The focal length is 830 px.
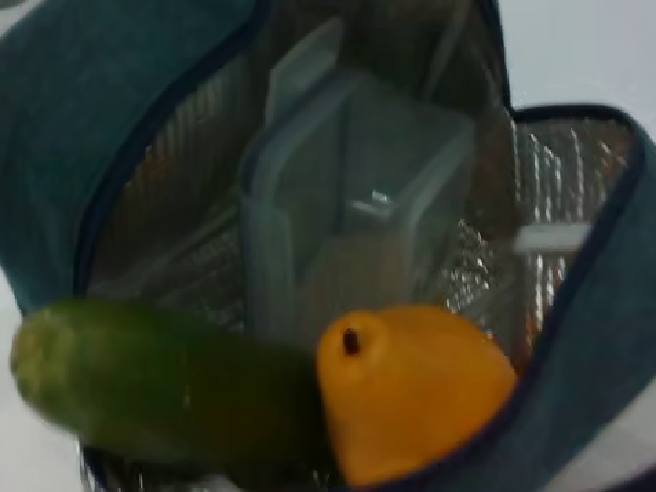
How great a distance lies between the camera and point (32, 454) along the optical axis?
0.40m

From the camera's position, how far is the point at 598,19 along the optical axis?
0.56m

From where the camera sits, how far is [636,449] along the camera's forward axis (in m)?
0.34

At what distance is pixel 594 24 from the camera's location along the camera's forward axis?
56.6cm

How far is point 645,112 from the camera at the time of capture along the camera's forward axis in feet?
1.85

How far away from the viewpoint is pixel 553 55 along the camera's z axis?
60.6cm

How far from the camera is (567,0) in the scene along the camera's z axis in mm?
576
